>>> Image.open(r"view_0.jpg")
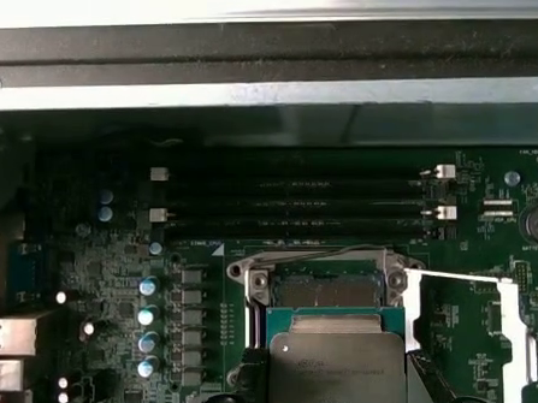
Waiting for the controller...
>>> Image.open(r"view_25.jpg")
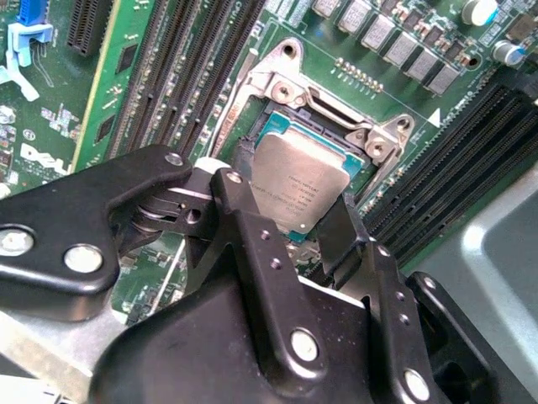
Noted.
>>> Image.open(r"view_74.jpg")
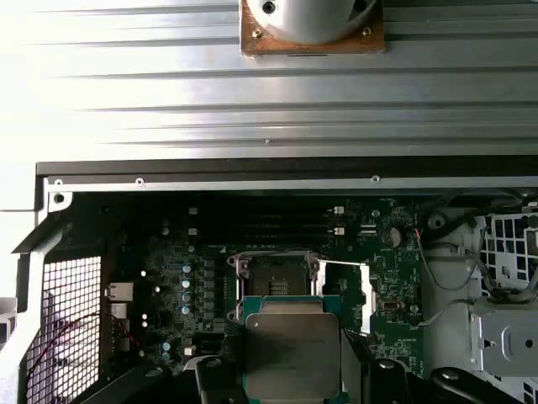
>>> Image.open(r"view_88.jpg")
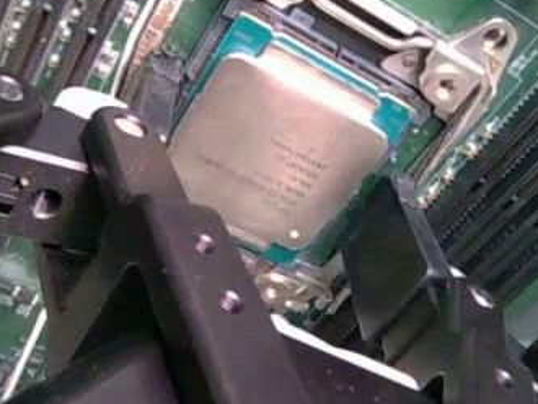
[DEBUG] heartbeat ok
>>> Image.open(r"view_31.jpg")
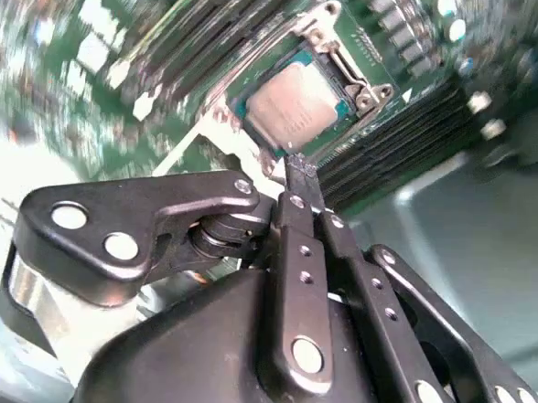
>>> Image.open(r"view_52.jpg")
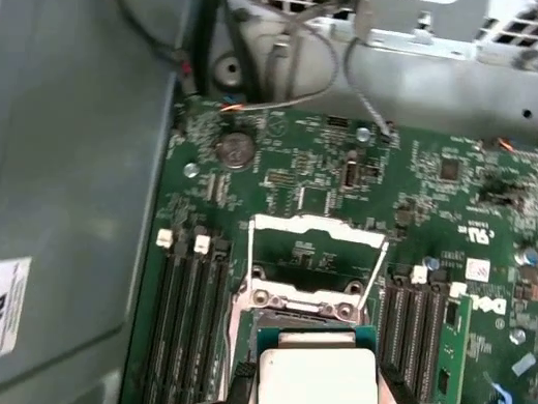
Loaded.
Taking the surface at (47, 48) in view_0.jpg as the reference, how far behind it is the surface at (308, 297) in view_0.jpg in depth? 139mm
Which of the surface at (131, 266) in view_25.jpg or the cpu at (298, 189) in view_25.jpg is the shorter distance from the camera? the cpu at (298, 189) in view_25.jpg
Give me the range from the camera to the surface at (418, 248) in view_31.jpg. 207mm
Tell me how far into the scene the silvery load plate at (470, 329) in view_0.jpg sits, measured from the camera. 243mm
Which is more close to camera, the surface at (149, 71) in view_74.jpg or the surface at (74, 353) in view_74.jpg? the surface at (74, 353) in view_74.jpg
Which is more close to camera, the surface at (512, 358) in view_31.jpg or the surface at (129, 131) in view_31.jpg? the surface at (512, 358) in view_31.jpg
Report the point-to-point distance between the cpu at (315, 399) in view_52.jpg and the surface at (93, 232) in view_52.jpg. 112mm
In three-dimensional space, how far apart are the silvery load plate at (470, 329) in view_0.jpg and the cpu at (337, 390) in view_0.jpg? 128mm
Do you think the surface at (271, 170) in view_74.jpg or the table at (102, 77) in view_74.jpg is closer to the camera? the surface at (271, 170) in view_74.jpg
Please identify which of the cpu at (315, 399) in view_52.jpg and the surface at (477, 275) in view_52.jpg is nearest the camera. the cpu at (315, 399) in view_52.jpg
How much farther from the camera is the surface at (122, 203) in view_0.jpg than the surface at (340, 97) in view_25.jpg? 126mm
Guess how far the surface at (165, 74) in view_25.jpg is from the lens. 128mm
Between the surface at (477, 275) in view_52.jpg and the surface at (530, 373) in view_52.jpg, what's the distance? 60mm
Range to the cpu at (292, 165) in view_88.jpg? 148mm
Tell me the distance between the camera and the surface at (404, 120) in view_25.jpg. 138mm
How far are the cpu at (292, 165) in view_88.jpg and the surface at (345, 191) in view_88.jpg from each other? 15mm
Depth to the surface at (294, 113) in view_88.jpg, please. 140mm
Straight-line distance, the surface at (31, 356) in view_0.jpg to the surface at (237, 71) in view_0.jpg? 199mm
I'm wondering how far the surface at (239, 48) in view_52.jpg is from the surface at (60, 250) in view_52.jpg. 163mm
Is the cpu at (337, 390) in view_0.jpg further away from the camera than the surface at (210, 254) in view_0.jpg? no
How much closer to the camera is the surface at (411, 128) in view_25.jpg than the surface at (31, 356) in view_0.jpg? 99mm
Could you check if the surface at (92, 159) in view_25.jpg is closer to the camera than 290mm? yes
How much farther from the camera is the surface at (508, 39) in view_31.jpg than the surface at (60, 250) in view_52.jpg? 39mm
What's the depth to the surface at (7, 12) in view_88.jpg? 129mm
